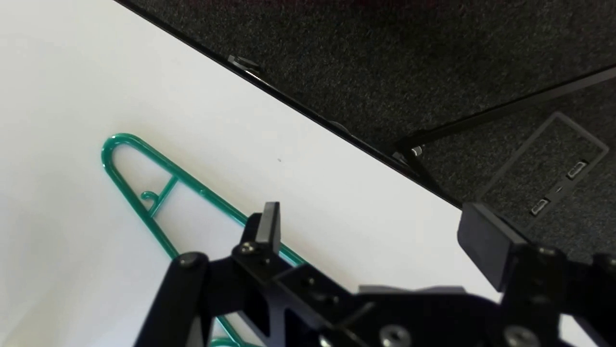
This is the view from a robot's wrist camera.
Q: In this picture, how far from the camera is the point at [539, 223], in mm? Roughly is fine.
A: 1070 mm
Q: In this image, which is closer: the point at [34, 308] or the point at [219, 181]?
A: the point at [219, 181]
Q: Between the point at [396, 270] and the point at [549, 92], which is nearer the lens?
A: the point at [396, 270]
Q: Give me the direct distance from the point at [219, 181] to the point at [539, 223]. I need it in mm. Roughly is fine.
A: 1165 mm
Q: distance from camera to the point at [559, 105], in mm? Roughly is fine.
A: 945 mm
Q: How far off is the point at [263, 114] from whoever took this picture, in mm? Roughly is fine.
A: 257 mm
